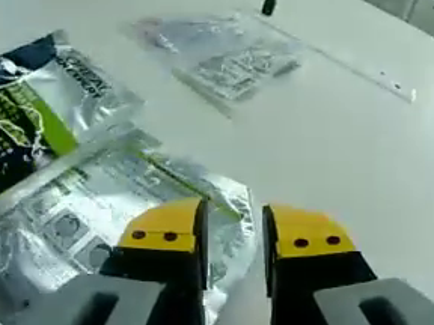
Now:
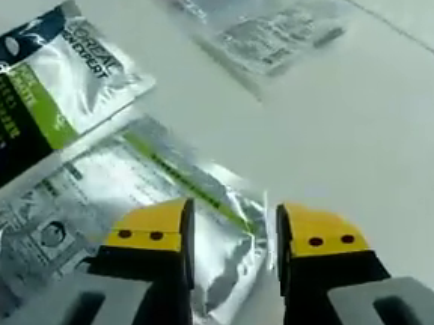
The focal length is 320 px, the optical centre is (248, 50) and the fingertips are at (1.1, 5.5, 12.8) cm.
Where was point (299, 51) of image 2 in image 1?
[261, 81]
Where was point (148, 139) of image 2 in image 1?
[145, 149]
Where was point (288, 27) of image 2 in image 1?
[251, 62]
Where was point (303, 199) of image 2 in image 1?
[288, 202]
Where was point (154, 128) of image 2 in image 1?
[149, 141]
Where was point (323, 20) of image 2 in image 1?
[280, 56]
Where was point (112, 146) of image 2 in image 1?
[113, 154]
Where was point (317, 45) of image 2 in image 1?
[276, 76]
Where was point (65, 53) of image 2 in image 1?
[60, 75]
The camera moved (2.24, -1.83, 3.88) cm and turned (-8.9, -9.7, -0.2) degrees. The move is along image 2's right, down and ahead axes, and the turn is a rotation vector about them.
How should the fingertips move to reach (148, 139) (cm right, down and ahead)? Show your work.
Same point in image 1: (145, 149)
Lens distortion: large, but it mostly cancels out here
With the camera's turn undone = (145, 149) rotated by (8.9, 9.7, 0.2) degrees = (204, 94)
Parallax in x = 204 - 148 = 56 px
Pixels from centre = 204 - 248 = -44 px
Depth = (focal length * move right - pixels from centre * move ahead) / parallax = (320 * 2.24 - (-44) * 3.88) / 56 = (716.8 - (-170.72)) / 56 = 887.52 / 56 = 15.8 cm
Right of the camera ≈ -5.3 cm
Down from the camera ≈ 4.7 cm
From the fingertips = (right, down, depth) - fingertips = (-5.3, 4.7, 15.8) - (1.1, 5.5, 12.8) = (-6.4, -0.8, 3.0) cm
If I closed now, would that point be between the fingertips? no
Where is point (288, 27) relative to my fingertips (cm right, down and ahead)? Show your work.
Same point in image 1: (251, 62)
Lens distortion: small
With the camera's turn undone = (251, 62) rotated by (8.9, 9.7, 0.2) degrees = (306, 12)
Parallax in x = 306 - 288 = 18 px
Pixels from centre = 306 - 248 = 58 px
Depth = (focal length * move right - pixels from centre * move ahead) / parallax = (320 * 2.24 - 58 * 3.88) / 18 = (716.8 - 225.04) / 18 = 491.76 / 18 = 27.3 cm
Right of the camera = (x - centre x) * depth / focal length = (288 - 248) * 27.3 / 320 = 3.4 cm
Down from the camera = (y - centre y) * depth / focal length = (27 - 50) * 27.3 / 320 = -2.0 cm
From the fingertips = (right, down, depth) - fingertips = (3.4, -2.0, 27.3) - (1.1, 5.5, 12.8) = (2.3, -7.5, 14.5) cm
If I closed now, would that point be between the fingertips? no
